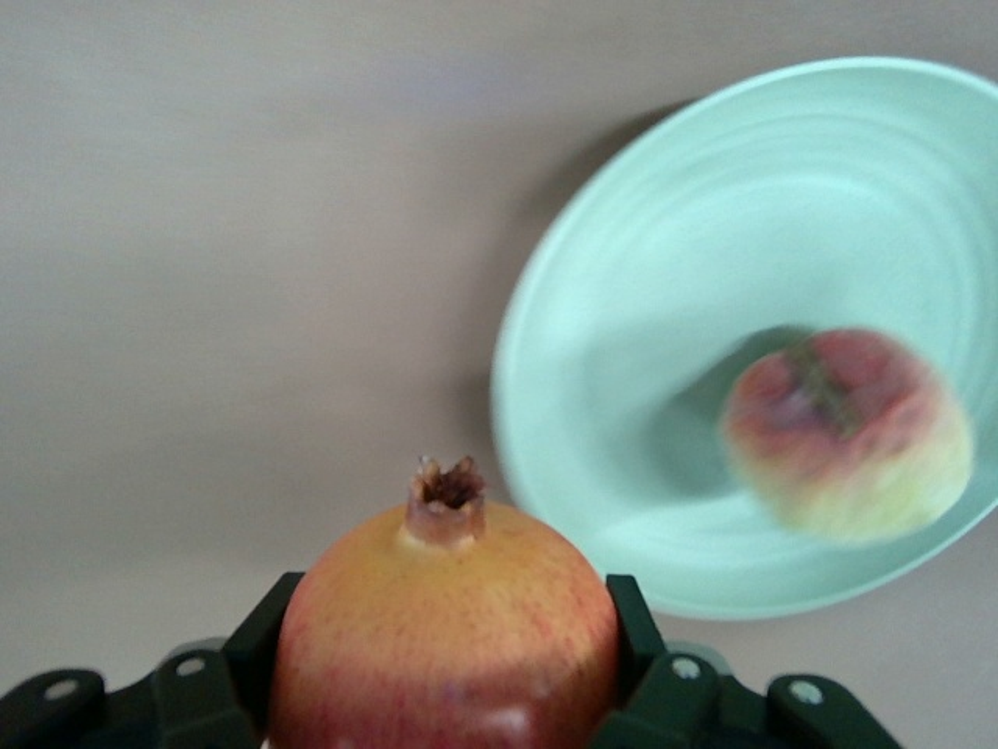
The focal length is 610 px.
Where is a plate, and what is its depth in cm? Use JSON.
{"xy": [816, 195], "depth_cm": 22.9}
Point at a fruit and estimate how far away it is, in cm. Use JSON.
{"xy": [452, 624], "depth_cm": 10.9}
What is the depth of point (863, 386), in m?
0.208
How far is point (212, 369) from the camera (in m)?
0.249
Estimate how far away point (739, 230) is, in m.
0.232
